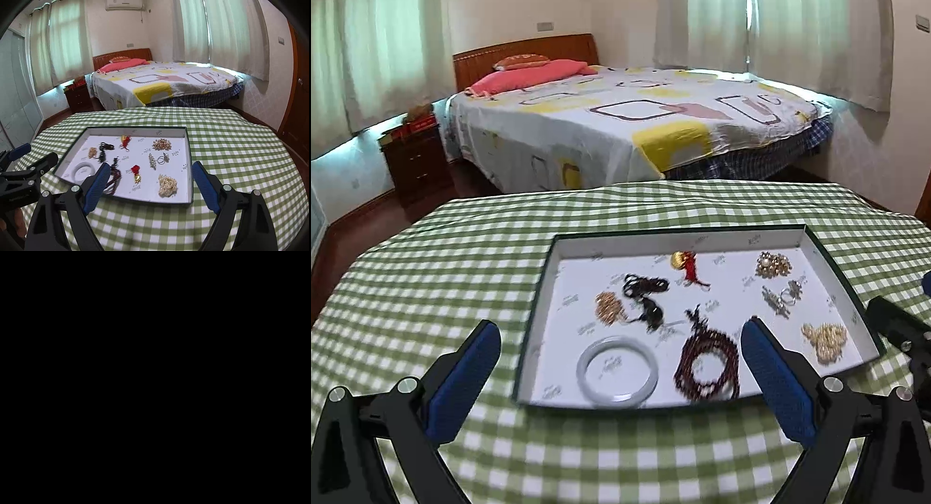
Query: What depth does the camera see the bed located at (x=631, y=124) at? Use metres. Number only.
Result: 0.604
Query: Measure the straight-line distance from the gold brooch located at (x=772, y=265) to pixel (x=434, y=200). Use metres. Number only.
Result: 2.014
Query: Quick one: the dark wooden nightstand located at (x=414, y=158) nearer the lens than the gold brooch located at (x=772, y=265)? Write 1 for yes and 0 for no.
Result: 0
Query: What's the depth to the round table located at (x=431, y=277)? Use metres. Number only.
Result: 0.351
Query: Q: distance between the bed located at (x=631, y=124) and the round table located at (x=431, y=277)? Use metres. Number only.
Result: 0.499
